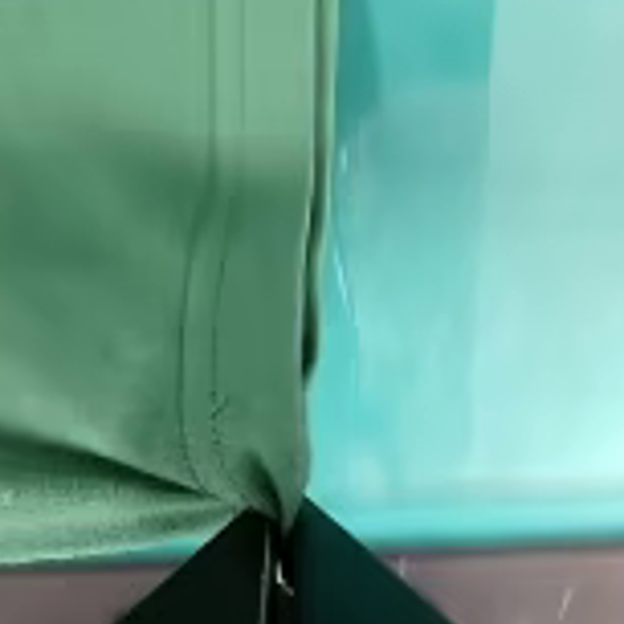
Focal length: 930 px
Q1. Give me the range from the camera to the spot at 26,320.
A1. The camera is 247 millimetres from the spot at 26,320.

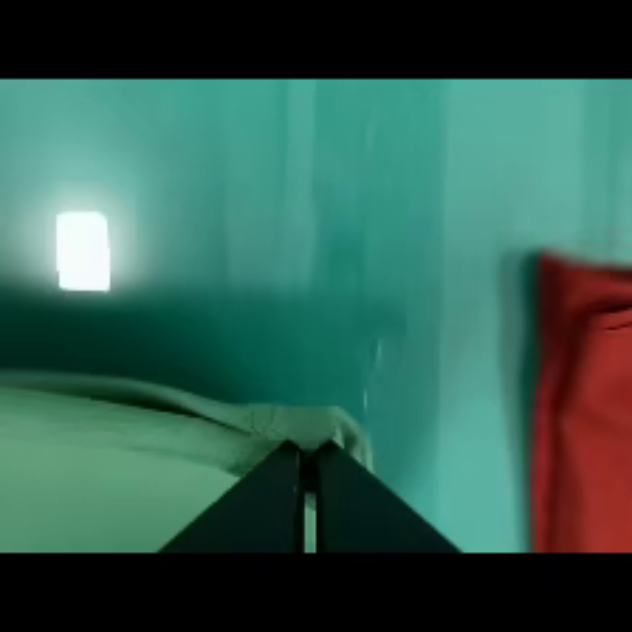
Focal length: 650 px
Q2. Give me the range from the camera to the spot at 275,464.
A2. The camera is 145 millimetres from the spot at 275,464.

